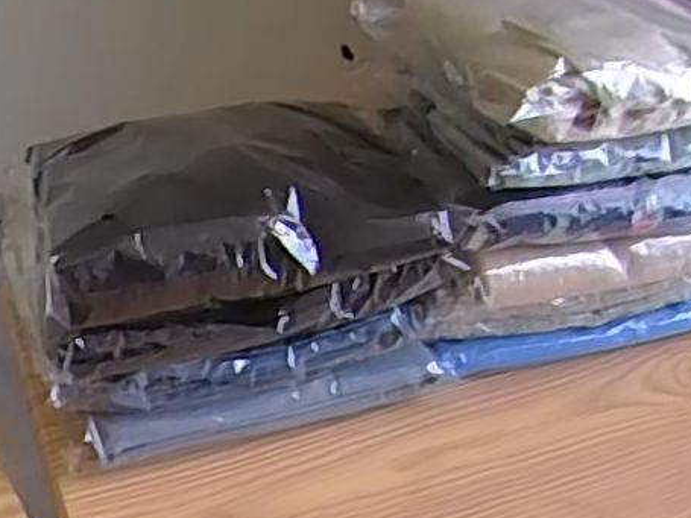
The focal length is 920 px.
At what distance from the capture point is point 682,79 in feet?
1.989

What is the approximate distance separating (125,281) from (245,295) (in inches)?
2.97

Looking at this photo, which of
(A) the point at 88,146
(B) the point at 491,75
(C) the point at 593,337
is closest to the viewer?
(B) the point at 491,75

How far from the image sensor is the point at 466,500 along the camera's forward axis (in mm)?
610

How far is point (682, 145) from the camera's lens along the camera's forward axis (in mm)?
673

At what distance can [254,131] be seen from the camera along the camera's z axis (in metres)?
0.659

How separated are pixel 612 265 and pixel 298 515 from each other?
294 millimetres

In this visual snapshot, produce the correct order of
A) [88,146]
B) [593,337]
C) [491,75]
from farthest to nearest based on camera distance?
[593,337] → [88,146] → [491,75]

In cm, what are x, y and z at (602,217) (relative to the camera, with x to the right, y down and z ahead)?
(18.0, -2.9, 65.4)

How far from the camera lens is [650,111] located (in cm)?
59.7

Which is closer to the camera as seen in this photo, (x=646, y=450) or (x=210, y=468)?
(x=210, y=468)

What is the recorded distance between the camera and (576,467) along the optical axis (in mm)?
650

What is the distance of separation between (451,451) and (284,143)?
0.245 metres

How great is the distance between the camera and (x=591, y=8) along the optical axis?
64.9 centimetres

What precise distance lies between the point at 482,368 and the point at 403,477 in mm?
127

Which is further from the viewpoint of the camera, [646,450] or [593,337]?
[593,337]

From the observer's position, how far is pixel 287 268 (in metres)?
0.563

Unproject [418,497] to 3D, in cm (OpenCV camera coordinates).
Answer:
(4.8, 15.6, 60.4)

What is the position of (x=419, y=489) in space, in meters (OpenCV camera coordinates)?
(0.049, 0.153, 0.612)

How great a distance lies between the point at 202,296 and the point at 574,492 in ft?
0.933

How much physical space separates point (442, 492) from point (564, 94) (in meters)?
0.268

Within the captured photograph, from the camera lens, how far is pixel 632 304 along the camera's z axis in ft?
2.463

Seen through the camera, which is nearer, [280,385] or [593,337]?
[280,385]
